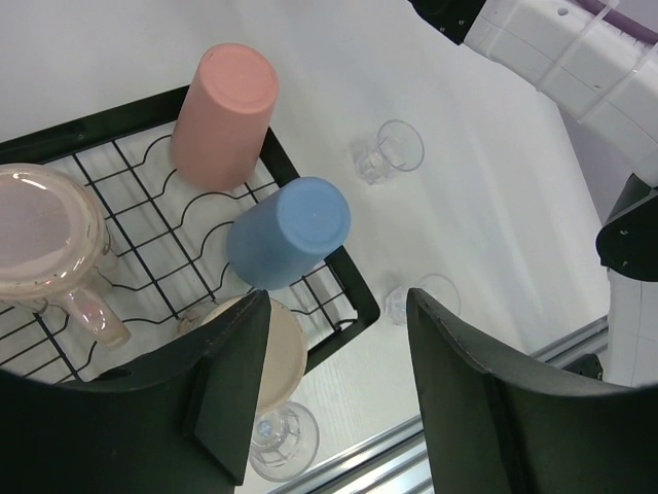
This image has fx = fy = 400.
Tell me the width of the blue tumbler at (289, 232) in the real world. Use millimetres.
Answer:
64 mm
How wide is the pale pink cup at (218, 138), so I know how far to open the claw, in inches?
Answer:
2.7 in
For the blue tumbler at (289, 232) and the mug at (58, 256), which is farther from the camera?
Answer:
The blue tumbler
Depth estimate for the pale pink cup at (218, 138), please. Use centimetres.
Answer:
32.5 cm
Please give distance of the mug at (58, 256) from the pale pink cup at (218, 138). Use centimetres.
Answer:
14.7 cm
